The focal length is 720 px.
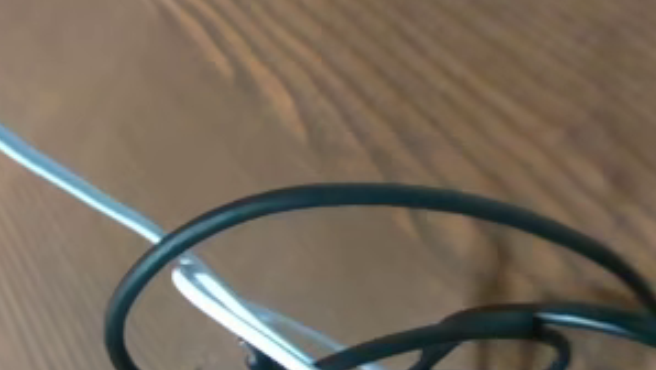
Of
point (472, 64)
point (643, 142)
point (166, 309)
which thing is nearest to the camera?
point (643, 142)

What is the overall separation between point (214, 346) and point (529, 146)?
161mm

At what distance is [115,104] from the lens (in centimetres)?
40.1

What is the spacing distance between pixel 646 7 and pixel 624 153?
6.1 centimetres

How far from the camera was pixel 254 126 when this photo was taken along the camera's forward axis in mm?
353

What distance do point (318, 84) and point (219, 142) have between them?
0.06m

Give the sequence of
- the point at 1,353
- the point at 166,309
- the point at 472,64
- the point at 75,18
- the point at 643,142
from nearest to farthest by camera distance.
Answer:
the point at 643,142 < the point at 472,64 < the point at 166,309 < the point at 1,353 < the point at 75,18

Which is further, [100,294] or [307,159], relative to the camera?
[100,294]

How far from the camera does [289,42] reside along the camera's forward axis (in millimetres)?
361

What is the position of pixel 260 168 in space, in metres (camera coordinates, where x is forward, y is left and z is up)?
(0.342, 0.032, 0.007)

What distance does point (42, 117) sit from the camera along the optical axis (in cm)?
42.4

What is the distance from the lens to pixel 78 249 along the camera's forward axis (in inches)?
14.81

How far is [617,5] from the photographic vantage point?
11.57 inches

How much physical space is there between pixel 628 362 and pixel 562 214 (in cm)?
5.9

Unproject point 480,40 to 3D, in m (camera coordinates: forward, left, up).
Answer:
(0.315, -0.066, 0.061)

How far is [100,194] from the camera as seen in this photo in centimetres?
36.5

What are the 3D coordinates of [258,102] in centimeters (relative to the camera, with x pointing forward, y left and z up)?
(35.6, 3.4, 4.0)

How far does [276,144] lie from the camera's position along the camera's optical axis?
13.50 inches

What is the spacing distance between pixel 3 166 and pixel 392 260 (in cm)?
26.0

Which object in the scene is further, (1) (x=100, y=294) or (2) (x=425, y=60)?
(1) (x=100, y=294)

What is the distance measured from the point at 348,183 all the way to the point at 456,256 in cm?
6.1

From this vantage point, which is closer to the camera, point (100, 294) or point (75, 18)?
point (100, 294)

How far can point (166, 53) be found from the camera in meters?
0.40
